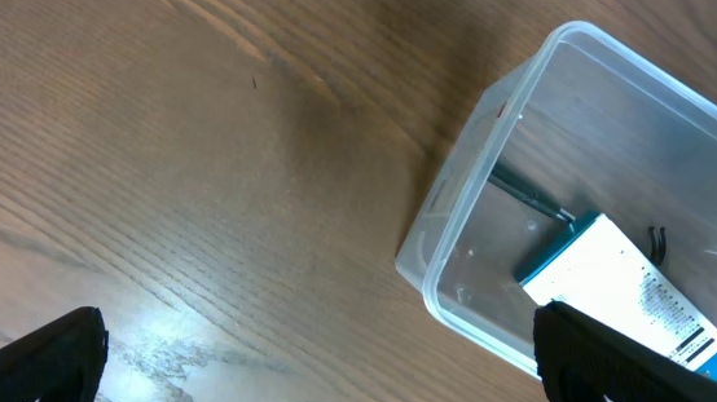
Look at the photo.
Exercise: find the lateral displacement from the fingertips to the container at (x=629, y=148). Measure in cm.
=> For the container at (x=629, y=148): 24.5 centimeters right.
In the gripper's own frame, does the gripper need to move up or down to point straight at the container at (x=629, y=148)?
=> The gripper should go down.
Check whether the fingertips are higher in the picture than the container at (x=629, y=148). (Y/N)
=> N.
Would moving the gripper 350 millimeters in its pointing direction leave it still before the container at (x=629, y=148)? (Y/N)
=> N
